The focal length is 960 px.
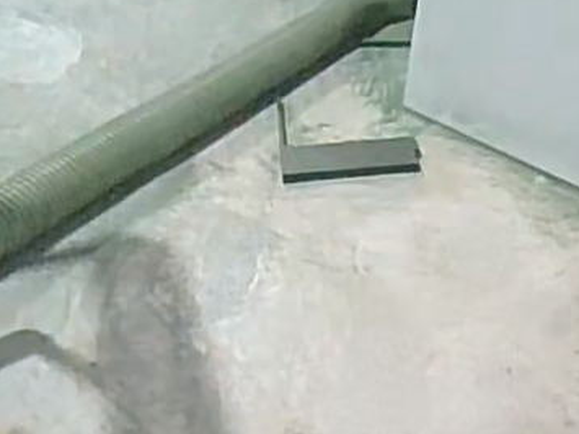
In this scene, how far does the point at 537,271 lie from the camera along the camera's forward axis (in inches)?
51.59

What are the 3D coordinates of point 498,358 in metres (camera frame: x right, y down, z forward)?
(0.259, 0.175, 1.176)

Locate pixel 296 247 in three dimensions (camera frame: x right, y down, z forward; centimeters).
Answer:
(1.0, 4.5, 141.8)

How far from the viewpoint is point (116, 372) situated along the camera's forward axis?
4.046 feet

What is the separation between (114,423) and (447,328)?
1.411 ft

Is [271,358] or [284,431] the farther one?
[271,358]

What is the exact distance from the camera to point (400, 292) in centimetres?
129.6

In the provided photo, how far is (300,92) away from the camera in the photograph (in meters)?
1.830

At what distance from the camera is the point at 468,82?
64.99 inches

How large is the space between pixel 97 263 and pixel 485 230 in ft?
1.875

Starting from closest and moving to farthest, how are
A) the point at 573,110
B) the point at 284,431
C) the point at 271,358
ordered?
the point at 284,431
the point at 271,358
the point at 573,110

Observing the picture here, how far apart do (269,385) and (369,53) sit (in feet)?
3.066

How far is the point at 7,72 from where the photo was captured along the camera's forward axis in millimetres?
2017

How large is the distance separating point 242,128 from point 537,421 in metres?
0.856

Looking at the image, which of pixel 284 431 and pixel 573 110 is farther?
pixel 573 110

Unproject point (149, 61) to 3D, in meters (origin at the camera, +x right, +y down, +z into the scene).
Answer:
(-0.289, -0.322, 2.032)

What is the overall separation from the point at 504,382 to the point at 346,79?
869 mm

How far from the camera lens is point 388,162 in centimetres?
160.7

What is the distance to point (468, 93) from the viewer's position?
1656mm

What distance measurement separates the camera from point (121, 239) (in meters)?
1.483

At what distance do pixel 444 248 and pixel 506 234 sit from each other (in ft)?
0.325

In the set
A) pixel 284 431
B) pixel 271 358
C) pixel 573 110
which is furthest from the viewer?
pixel 573 110
